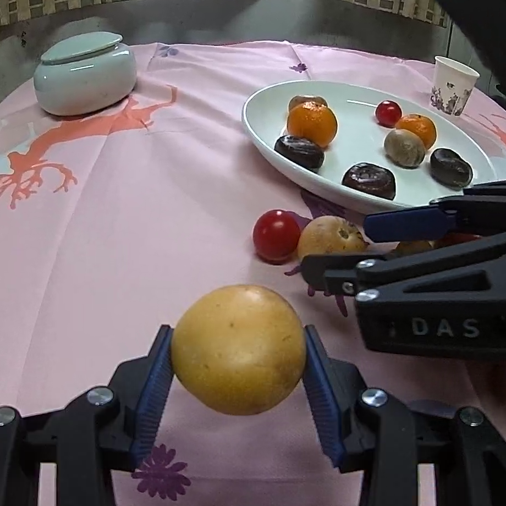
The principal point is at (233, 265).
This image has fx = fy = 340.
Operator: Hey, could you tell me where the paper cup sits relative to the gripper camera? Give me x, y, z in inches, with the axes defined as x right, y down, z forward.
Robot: (11.9, -9.1, 13.9)
